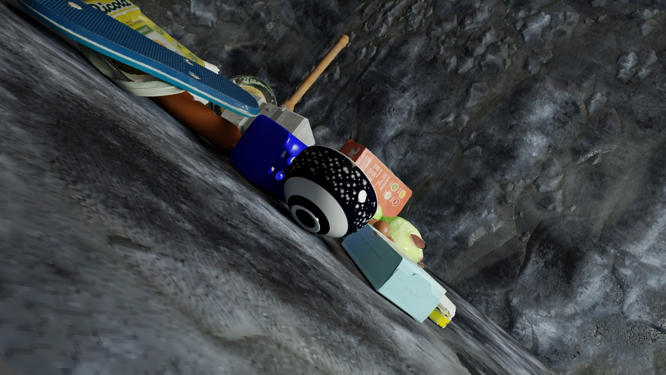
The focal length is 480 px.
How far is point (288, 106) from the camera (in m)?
0.914
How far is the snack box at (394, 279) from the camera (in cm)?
62.2
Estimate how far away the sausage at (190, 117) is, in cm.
65.4
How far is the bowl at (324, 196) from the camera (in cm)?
57.6
